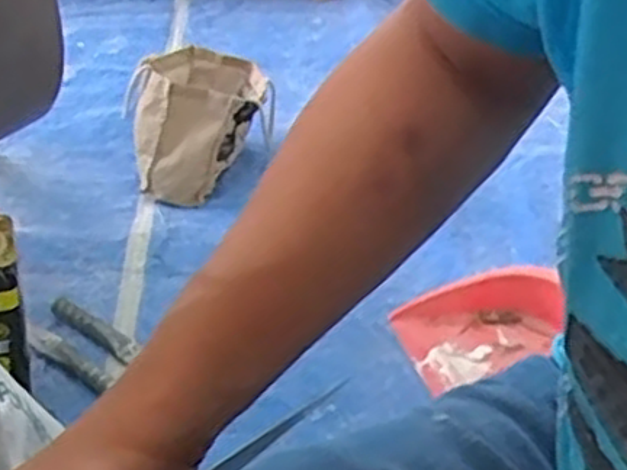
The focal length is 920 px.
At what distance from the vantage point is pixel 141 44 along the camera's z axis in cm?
188.2

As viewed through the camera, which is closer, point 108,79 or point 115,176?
point 115,176

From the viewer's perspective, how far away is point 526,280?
4.123 feet

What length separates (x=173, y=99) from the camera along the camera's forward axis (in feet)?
4.43

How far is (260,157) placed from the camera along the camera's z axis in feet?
4.91

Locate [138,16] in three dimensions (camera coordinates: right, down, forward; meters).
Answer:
(-0.371, -0.465, 1.910)

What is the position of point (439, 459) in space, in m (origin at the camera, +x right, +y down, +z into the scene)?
(0.059, 0.107, 0.455)

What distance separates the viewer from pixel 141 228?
132.6 centimetres

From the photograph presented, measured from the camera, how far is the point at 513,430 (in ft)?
1.55

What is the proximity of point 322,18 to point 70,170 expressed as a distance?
2.535 ft

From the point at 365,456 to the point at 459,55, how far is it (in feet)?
0.64

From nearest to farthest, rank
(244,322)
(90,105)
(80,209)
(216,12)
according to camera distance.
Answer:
1. (244,322)
2. (80,209)
3. (90,105)
4. (216,12)

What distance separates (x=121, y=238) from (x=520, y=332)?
0.56 m

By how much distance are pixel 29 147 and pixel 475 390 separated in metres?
1.12

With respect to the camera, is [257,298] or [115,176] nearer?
[257,298]

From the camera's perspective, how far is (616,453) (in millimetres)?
341

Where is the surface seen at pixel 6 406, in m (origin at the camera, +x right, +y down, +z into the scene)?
(-0.223, 0.125, 0.652)

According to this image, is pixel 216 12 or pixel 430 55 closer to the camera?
pixel 430 55

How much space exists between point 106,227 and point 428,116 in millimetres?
984

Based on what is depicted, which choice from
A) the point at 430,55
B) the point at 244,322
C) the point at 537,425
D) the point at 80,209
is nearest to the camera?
the point at 244,322

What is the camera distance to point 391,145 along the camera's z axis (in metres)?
0.41

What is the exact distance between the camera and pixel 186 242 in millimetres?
1310
